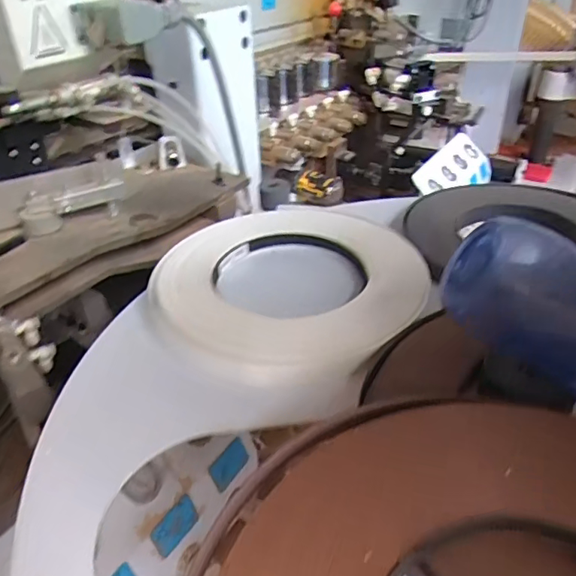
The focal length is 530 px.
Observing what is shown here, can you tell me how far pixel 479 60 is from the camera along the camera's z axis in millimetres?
1461

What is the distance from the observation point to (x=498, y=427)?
335mm

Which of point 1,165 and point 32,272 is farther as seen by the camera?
point 1,165

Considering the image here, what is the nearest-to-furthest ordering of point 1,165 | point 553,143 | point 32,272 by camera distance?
point 32,272
point 1,165
point 553,143

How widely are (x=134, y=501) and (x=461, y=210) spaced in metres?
0.49

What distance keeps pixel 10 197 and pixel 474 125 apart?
137.0 cm

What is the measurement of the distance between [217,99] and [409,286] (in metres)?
0.41

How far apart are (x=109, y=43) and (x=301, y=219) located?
0.946ft

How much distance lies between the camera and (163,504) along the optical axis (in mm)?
562

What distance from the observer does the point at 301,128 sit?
40.54 inches

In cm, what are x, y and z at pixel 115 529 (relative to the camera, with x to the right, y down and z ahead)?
(-17.7, 24.7, 53.8)

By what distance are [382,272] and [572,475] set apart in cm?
25.5

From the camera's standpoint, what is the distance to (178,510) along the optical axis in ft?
1.88

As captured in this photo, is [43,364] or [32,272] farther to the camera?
[32,272]

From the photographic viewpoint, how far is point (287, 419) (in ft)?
1.32

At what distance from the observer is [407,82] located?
43.55 inches

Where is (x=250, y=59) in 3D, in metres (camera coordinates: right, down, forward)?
(-0.061, -0.367, 0.845)

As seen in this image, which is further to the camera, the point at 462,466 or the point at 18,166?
the point at 18,166

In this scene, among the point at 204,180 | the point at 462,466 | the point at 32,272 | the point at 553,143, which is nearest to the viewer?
the point at 462,466

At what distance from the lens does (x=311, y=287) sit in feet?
1.94

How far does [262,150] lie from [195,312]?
1.869 feet

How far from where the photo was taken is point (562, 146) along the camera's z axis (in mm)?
1816

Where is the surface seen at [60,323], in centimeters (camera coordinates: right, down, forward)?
(-43.8, 6.9, 101.3)
